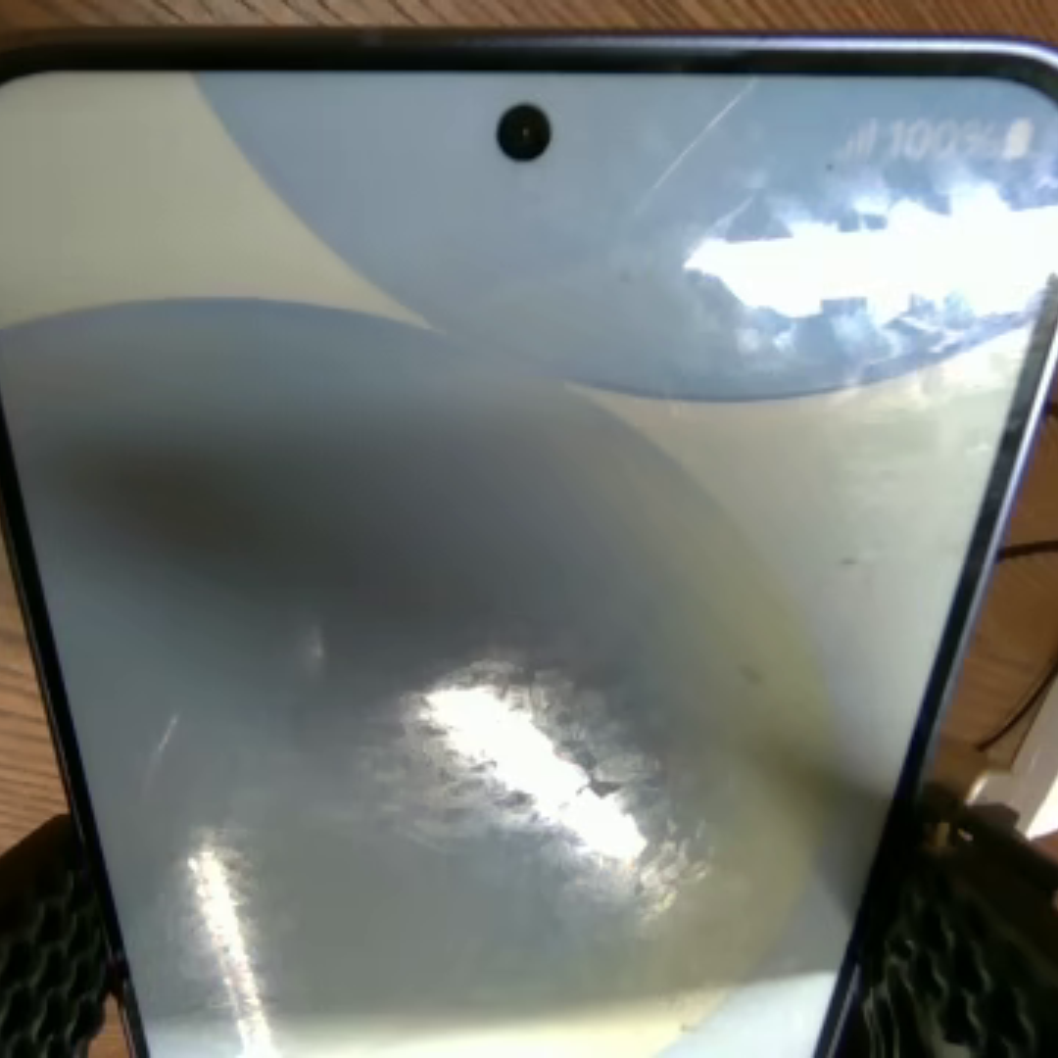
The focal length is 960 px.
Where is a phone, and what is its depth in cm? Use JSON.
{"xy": [515, 342], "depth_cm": 6.6}
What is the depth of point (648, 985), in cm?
9.5
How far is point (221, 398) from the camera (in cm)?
6.8
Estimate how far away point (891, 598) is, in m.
0.074
